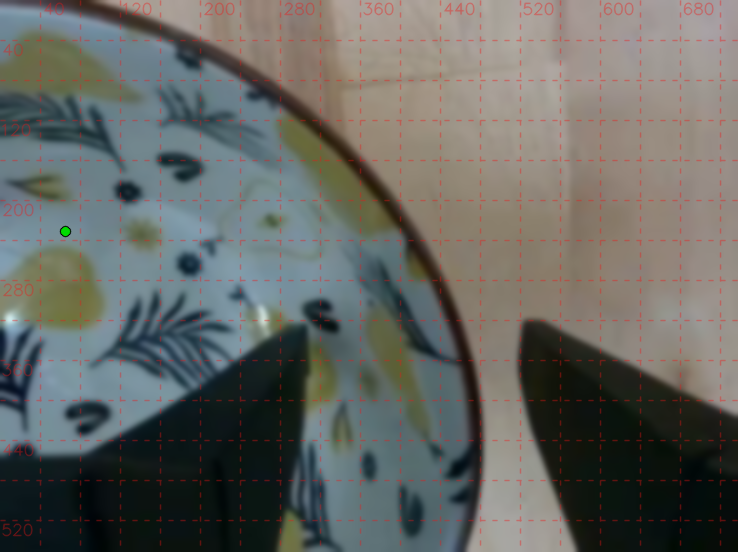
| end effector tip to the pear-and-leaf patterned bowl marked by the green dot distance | 76 mm |
